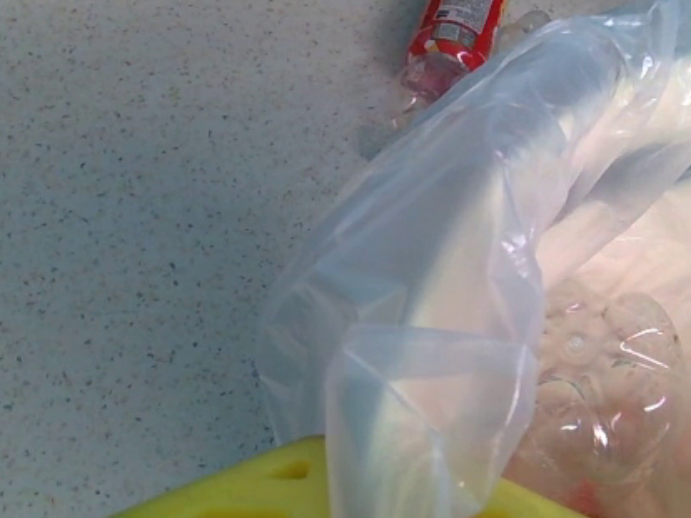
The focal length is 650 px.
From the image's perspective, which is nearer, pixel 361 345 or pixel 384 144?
pixel 361 345

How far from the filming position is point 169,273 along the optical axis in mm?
398

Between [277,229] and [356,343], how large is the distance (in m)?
0.359

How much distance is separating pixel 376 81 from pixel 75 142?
0.226 metres

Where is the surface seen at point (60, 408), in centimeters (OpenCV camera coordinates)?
(-15.4, 8.1, 35.2)

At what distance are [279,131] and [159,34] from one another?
12.0cm

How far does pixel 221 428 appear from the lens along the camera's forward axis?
367 mm

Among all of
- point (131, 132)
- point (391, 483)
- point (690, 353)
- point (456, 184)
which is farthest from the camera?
point (131, 132)

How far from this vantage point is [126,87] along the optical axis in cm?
44.8

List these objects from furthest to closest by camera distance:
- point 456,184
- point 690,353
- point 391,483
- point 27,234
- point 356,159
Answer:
point 356,159 > point 27,234 > point 690,353 > point 456,184 > point 391,483

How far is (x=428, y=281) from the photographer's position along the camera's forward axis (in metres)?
0.079

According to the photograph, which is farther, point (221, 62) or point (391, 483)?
point (221, 62)

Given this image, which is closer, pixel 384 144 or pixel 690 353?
pixel 690 353

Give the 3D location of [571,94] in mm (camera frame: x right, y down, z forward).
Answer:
(36, -26, 103)

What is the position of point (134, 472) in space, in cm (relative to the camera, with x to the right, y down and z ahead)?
(-11.2, 11.3, 34.7)

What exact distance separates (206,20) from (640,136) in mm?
429

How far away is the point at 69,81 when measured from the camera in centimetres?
44.1

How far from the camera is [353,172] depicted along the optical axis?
1.511ft

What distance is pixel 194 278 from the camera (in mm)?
400

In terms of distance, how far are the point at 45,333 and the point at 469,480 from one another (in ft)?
1.146

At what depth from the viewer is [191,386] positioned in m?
0.373

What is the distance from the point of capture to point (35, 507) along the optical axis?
330mm

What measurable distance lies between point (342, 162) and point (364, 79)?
82 mm
